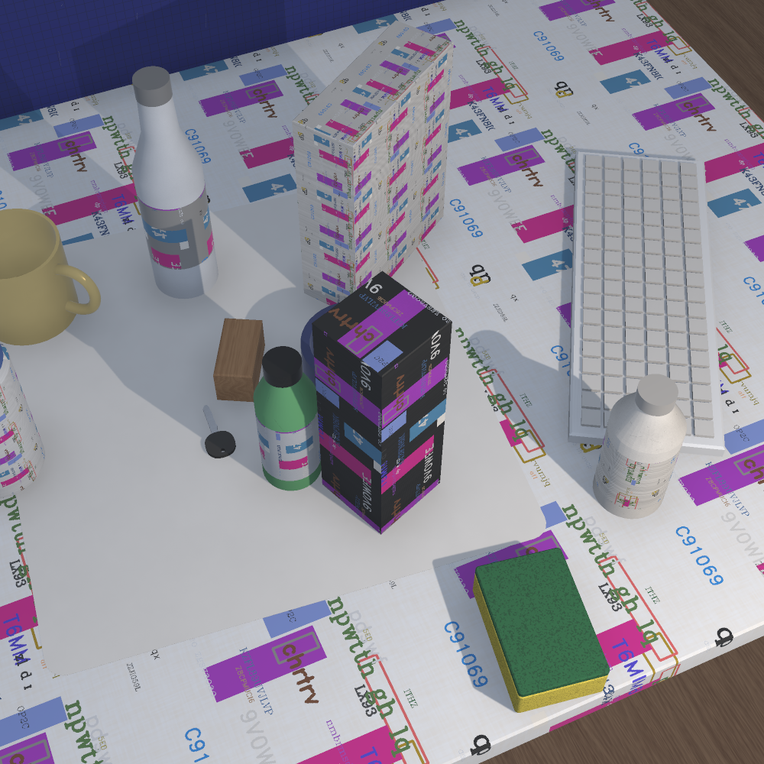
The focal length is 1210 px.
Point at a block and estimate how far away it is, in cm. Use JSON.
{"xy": [239, 360], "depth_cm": 104.1}
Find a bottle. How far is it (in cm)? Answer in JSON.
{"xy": [640, 449], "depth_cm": 91.5}
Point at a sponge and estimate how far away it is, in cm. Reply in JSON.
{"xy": [539, 629], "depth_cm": 88.9}
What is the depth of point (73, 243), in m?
1.177
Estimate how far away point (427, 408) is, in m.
0.901
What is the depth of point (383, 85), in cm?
100.1
